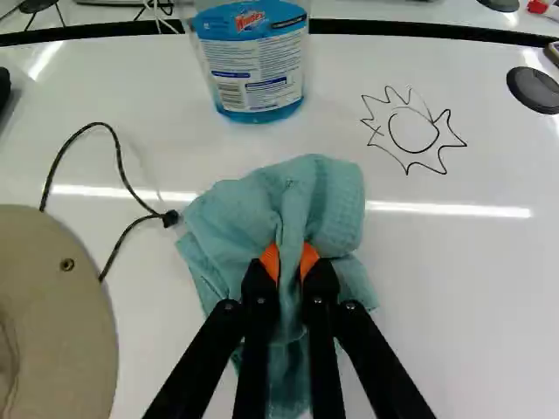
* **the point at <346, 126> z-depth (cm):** 26.2
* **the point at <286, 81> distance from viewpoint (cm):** 21.7
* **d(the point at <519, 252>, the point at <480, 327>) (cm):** 9.3
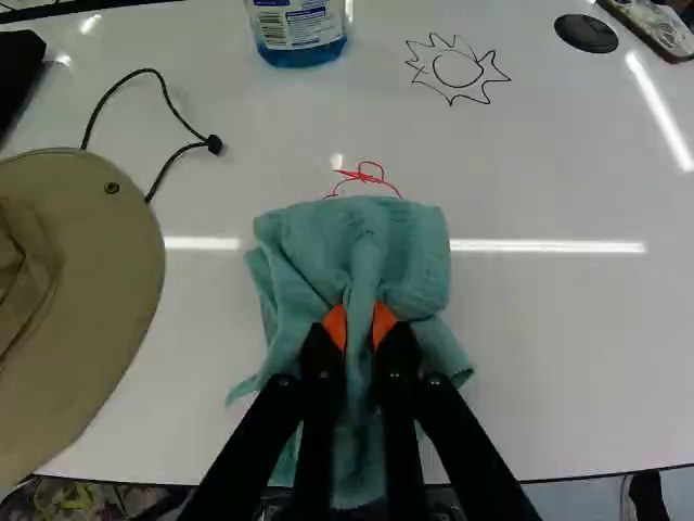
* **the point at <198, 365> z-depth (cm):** 20.4
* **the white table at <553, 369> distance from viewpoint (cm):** 20.2
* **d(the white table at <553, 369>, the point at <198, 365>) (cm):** 28.1
